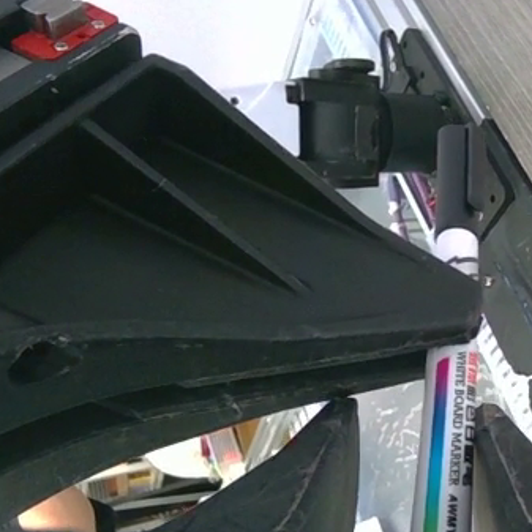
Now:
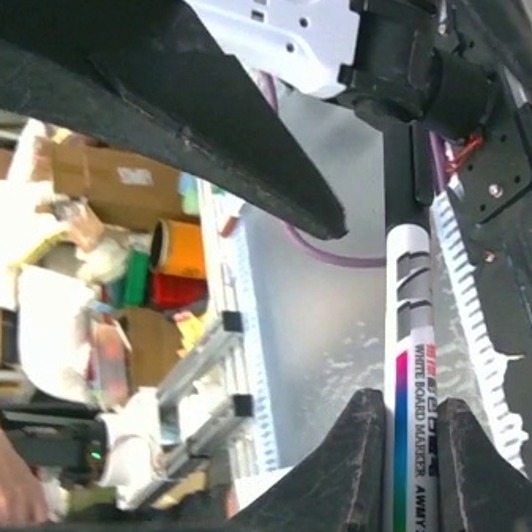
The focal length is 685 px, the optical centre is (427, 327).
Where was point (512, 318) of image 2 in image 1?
[522, 337]
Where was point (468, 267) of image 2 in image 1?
hidden
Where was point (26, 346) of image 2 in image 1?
hidden
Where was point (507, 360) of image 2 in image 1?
[528, 380]
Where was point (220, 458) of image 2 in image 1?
hidden
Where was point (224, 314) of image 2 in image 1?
hidden
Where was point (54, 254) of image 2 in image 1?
hidden
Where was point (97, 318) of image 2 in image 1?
hidden
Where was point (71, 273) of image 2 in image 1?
hidden
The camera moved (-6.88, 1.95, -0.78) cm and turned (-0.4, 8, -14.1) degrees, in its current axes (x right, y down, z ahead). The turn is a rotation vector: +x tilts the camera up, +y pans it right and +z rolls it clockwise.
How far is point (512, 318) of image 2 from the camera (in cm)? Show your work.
Same point in image 1: (522, 337)
Lens distortion: small
Without the rotation = (522, 337) rotated by (0.4, -8, 14.1) degrees = (422, 343)
Parallax in x = 422 - 512 = -90 px
Pixels from centre = 422 - 427 = -5 px
Depth = (focal length · move right - pixels from centre · move ahead) / parallax = (685 · (-6.88) - (-5) · (-0.78)) / (-90) = (-4712.8 - 3.9) / (-90) = -4716.7 / (-90) = 52.4 cm
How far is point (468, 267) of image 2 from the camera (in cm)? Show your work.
Same point in image 1: hidden, so can't triangulate
Estimated depth ≈ 57.2 cm
